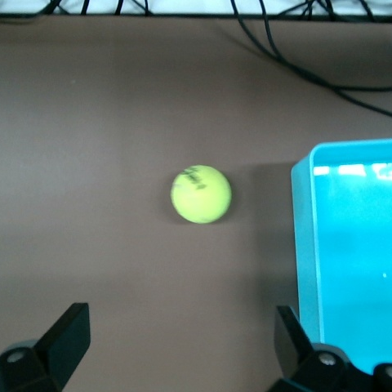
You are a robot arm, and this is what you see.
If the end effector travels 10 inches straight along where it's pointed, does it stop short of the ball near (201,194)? No.
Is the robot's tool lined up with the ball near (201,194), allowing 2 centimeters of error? No.
